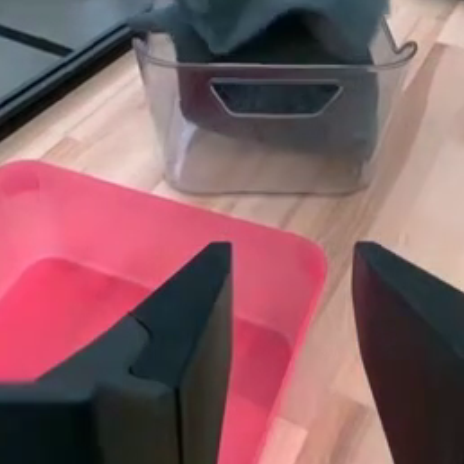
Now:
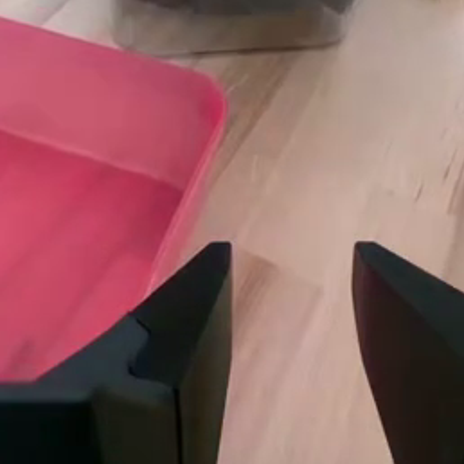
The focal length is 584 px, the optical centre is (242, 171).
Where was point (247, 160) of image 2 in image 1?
[339, 307]
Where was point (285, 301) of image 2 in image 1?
[381, 444]
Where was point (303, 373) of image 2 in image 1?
out of view
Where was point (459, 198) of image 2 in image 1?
out of view
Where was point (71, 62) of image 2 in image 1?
[190, 225]
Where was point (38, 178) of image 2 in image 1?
hidden
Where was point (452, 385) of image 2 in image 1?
on the gripper
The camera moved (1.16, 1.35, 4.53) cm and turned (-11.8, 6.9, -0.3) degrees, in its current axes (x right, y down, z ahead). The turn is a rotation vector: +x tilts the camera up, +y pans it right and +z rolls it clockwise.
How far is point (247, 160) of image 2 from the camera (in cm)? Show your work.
Match in image 1: (339, 307)
Lens distortion: small
With the camera's turn undone = (339, 307) rotated by (11.8, -6.9, 0.3) degrees = (266, 184)
Parallax in y = 184 - 160 = 24 px
Pixels from centre = 184 - 171 = 13 px
Depth = (focal length * move down - pixels from centre * move ahead) / parallax = (584 * 1.35 - 13 * 4.53) / 24 = (788.4 - 58.89) / 24 = 729.51 / 24 = 30.4 cm
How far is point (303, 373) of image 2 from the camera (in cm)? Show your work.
Match in image 1: out of view, so can't triangulate
Depth by eye ≈ 23.7 cm
